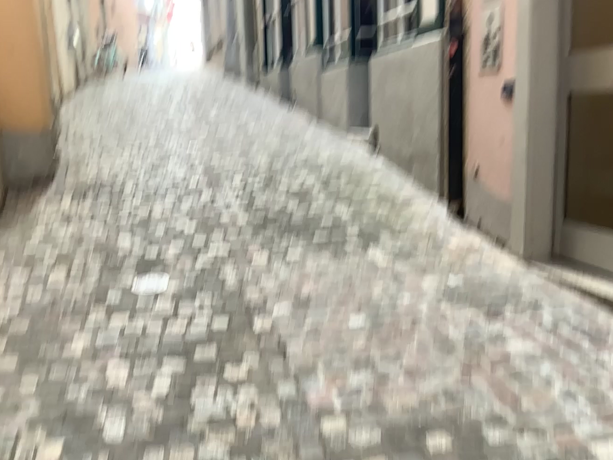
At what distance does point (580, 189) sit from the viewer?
4679 millimetres

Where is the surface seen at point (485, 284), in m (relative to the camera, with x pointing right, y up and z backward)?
(0.93, -0.28, -3.96)

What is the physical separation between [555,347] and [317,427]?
1.19 meters

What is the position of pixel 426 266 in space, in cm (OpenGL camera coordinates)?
(67, -21, -424)

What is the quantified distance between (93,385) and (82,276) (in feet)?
4.42

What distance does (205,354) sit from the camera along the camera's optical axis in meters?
3.12

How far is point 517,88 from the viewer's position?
4169 mm

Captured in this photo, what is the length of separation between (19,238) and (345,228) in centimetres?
213

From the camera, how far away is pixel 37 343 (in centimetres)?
317

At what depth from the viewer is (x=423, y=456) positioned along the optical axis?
2352mm

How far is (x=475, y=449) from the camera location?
239cm

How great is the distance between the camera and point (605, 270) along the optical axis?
12.3 ft

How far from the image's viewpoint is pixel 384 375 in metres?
2.93

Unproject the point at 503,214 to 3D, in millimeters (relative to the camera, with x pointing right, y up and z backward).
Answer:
(1143, 89, -4461)

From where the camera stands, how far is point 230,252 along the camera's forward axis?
4.48 m
